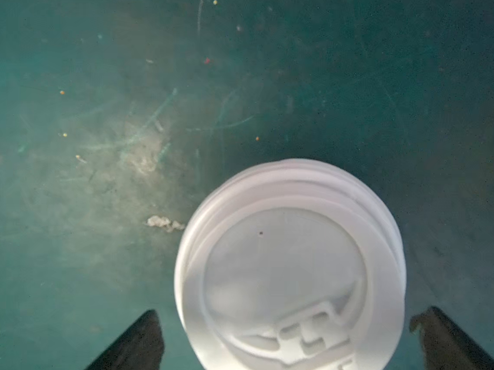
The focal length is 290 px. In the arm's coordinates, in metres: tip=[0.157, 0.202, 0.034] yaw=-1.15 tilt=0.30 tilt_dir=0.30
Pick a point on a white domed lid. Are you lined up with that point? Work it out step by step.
White domed lid: pixel (291, 290)
Spot straight below the gripper: (285, 331)
Error right in the image ≈ 0.002 m
Error up in the image ≈ 0.012 m
Image right, in the arm's axes = (cos(yaw), sin(yaw)) = (cos(-1.15), sin(-1.15)) = (0.408, -0.913)
Image up, in the arm's axes = (-sin(yaw), cos(yaw)) = (0.913, 0.408)
Move = error right * image right + error up * image up = 0.002 * (0.408, -0.913) + 0.012 * (0.913, 0.408) = (0.012, 0.003) m
Goal = tip + move = (0.157, 0.202) + (0.012, 0.003) = (0.169, 0.205) m
Length of the move = sqrt(0.012^2 + 0.003^2) = 0.012 m
Lined up (within 0.02 m)? 0.012 < 0.02, so yes
